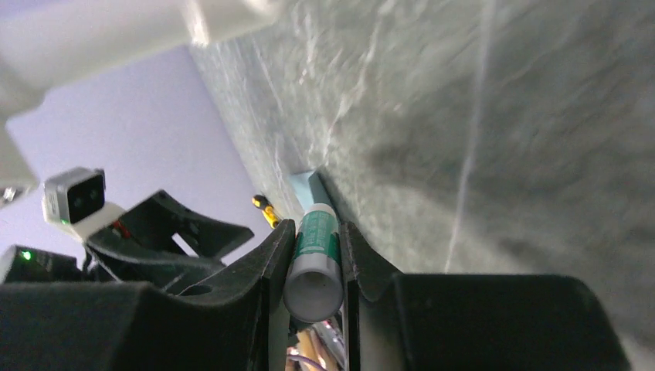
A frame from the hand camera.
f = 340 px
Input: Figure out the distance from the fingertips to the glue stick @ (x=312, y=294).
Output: 1.7 inches
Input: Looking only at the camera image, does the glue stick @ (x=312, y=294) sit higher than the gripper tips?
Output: no
